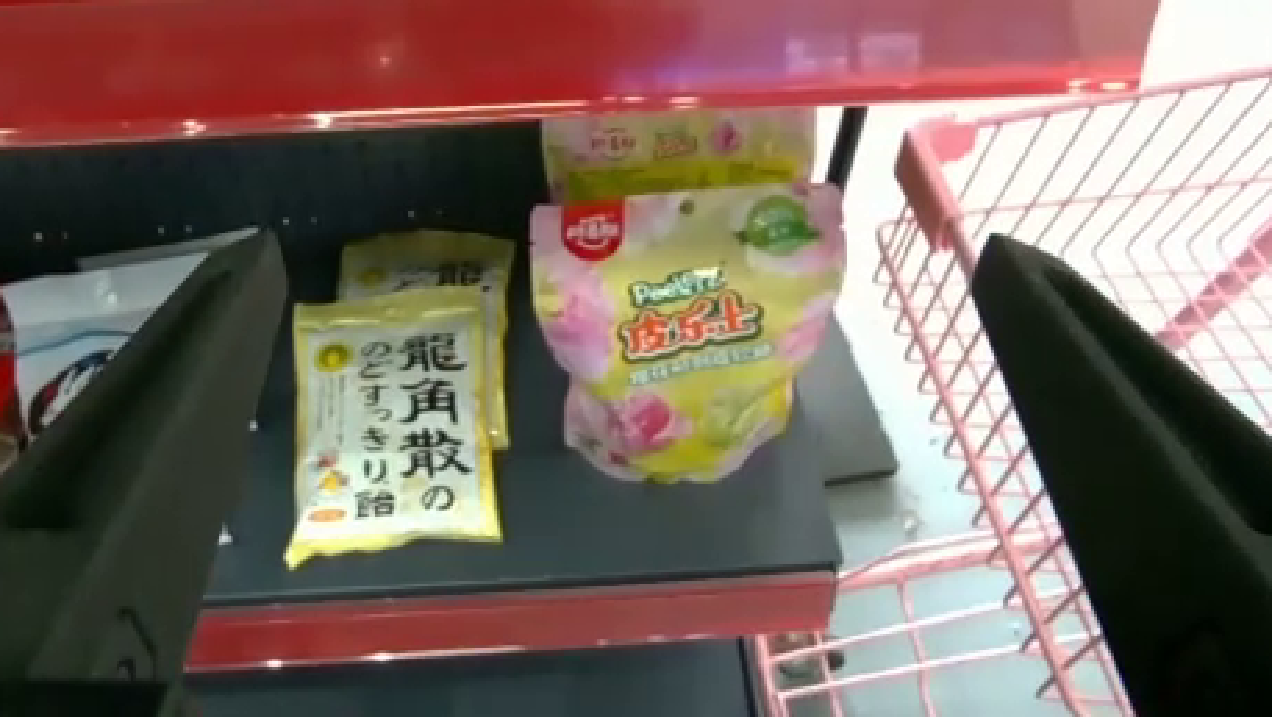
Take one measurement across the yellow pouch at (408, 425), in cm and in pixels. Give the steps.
True size ≈ 11.8 cm
Edges: (298, 433), (481, 420)
Size in pixels = √((481 - 298)² + (433 - 420)²) = 183 px
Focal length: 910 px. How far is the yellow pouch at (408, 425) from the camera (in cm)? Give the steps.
Depth = focal length × true size / size in pixels = 910 × 11.8 / 183 = 58.7 cm
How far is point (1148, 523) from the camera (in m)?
0.089
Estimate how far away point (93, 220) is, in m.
0.690
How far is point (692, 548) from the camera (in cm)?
55.5
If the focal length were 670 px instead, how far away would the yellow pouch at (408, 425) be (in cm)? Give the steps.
Depth = focal length × true size / size in pixels = 670 × 11.8 / 183 = 43.2 cm
